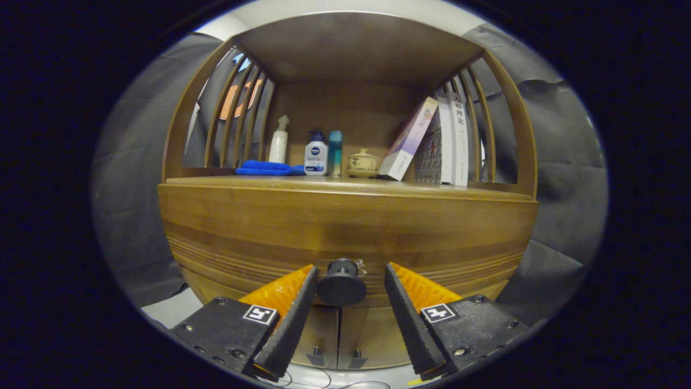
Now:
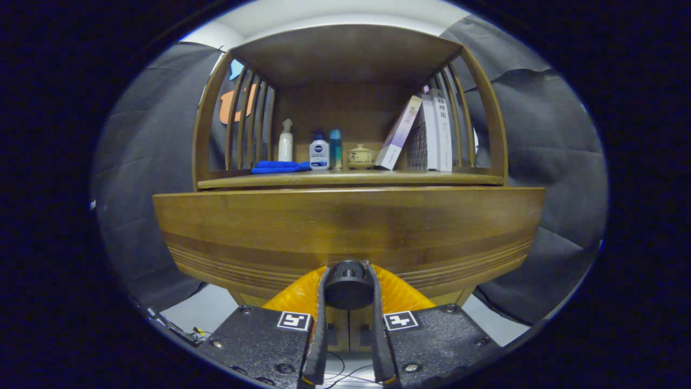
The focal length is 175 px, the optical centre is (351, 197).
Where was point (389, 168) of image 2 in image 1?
[397, 178]
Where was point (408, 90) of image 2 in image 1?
[419, 93]
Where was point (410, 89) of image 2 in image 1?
[421, 93]
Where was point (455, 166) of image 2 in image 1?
[472, 180]
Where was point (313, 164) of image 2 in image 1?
[308, 168]
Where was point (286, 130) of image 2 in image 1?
[281, 127]
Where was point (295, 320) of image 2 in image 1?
on the gripper
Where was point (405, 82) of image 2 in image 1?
[417, 84]
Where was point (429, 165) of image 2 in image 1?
[443, 178]
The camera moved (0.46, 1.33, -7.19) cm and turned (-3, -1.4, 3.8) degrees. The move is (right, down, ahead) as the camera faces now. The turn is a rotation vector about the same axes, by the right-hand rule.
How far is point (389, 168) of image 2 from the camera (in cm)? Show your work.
In image 1: (397, 178)
Lens distortion: small
Corrected for the turn = (397, 178) rotated by (3, 1.4, -3.8) degrees = (400, 165)
Disparity in x = 400 - 389 = 11 px
Pixels from centre = 400 - 351 = 49 px
Depth = (focal length * move right - pixels from centre * move ahead) / disparity = (175 * 0.46 - 49 * (-7.19)) / 11 = (80.5 - (-352.31)) / 11 = 432.81 / 11 = 39.3 cm
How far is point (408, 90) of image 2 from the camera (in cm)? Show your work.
In image 1: (419, 93)
Lens distortion: too large to triangulate
Depth by eye: about 50.5 cm
